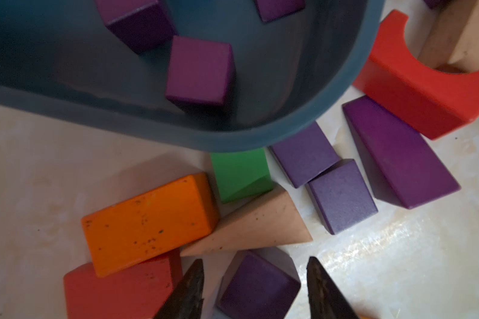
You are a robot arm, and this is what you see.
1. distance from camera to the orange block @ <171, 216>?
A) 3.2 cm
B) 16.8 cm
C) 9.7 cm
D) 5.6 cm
C)
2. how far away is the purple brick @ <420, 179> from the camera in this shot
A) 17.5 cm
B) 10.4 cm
B)
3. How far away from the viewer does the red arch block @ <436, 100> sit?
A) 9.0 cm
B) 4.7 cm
A)
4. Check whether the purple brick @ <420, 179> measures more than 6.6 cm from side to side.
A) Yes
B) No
B)
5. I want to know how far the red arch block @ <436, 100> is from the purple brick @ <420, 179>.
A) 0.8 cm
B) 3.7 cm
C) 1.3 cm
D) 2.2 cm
B)
